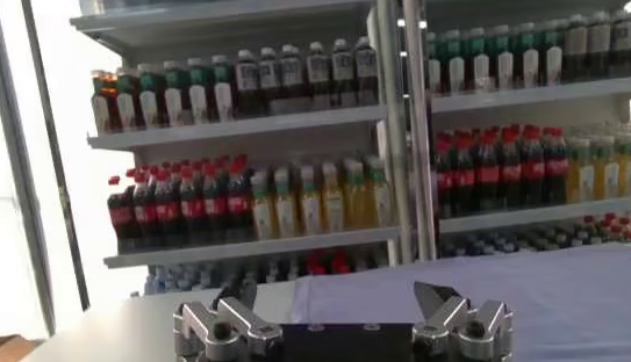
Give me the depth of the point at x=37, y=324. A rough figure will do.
Its depth is about 1851 millimetres.
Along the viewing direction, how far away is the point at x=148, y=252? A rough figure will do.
Roughly 1129 millimetres.
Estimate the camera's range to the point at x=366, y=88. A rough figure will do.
I'd estimate 1161 millimetres.
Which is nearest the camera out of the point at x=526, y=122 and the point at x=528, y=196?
It's the point at x=528, y=196.
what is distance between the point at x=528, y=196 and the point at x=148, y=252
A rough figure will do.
Close to 1168 millimetres.
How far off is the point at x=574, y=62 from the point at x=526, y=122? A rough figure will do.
Roughly 353 millimetres.
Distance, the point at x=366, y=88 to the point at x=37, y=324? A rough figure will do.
1950 millimetres
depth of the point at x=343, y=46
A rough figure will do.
Depth: 1147 millimetres.
